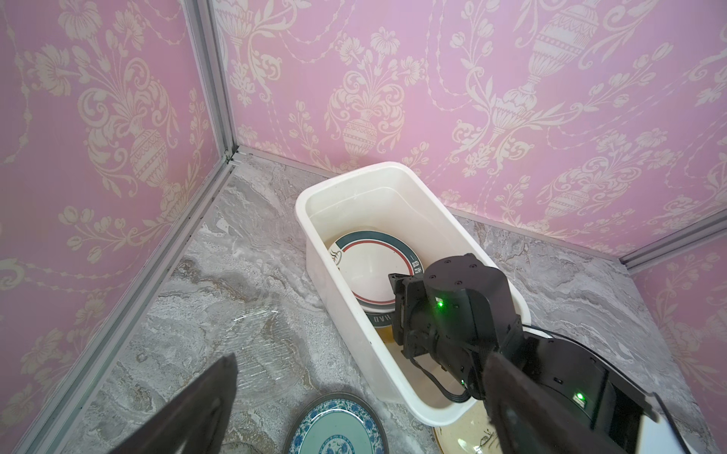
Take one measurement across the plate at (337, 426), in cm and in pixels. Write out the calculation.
Physical size ≈ 12.6 cm
Edges: (295, 423), (379, 423)
Size in pixels = 379 - 295 = 84 px
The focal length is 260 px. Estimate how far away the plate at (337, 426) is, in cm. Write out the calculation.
Depth = focal length × physical size / size in pixels = 260 × 12.6 / 84 = 39.0 cm
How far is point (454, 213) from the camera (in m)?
0.700
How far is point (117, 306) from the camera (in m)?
0.438
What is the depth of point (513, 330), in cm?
22.6
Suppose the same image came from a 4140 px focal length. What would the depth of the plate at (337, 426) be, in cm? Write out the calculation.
Depth = focal length × physical size / size in pixels = 4140 × 12.6 / 84 = 621.0 cm
